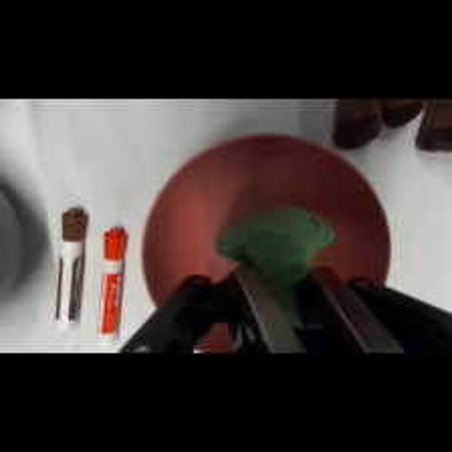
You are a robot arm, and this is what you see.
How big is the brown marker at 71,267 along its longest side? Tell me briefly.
Around 4.9 in, longest side.

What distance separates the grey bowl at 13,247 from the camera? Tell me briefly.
That's 8.1 in.

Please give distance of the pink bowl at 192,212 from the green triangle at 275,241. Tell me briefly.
About 4.0 in, straight-line.

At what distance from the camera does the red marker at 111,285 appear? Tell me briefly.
It's 9.1 in away.

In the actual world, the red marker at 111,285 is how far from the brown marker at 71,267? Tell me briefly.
I'd say 1.6 in.

